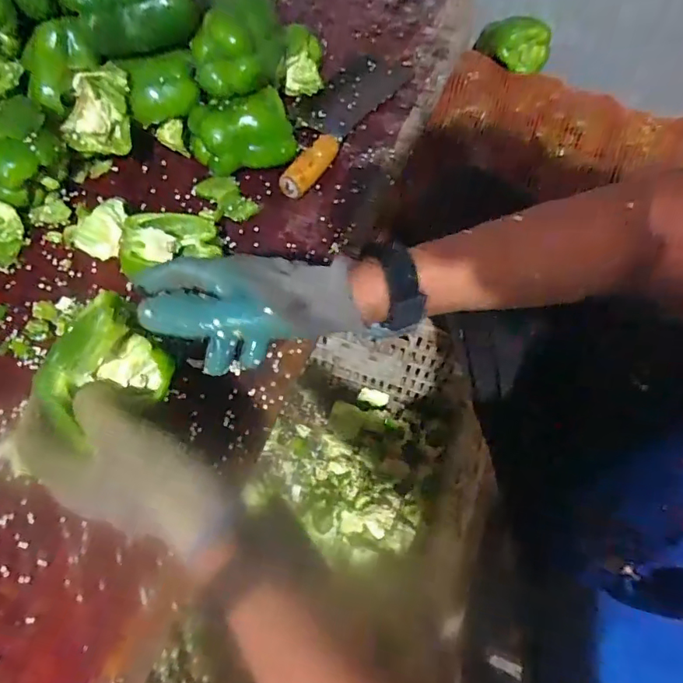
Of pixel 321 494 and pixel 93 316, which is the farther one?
pixel 321 494

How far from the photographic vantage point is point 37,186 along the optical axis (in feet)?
1.69

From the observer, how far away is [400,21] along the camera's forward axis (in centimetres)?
71.1

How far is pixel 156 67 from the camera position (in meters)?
0.52

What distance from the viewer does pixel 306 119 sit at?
0.61 metres

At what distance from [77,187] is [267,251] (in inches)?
8.66

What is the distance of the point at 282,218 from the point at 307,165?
0.206ft

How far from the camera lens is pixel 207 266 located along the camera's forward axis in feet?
1.17

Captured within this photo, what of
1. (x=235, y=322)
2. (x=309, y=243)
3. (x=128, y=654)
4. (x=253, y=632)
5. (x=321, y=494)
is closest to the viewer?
(x=253, y=632)

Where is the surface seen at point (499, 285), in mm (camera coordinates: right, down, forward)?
(101, -36, 337)

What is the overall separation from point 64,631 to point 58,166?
0.44m

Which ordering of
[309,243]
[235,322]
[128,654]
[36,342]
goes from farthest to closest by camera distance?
[309,243] → [36,342] → [128,654] → [235,322]

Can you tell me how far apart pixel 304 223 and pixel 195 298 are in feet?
0.83

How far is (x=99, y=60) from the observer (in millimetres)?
509

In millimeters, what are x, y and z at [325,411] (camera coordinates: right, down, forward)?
(-27, 115, 816)

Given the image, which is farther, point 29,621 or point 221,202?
point 221,202

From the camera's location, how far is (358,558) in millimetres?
629

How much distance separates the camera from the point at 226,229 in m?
0.54

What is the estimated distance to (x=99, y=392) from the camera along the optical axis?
0.32 m

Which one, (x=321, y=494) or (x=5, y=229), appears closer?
(x=5, y=229)

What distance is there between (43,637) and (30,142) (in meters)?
0.44

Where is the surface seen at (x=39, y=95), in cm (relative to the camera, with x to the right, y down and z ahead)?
(-30.5, -24.7, 51.0)

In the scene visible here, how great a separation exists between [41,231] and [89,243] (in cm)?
7.9
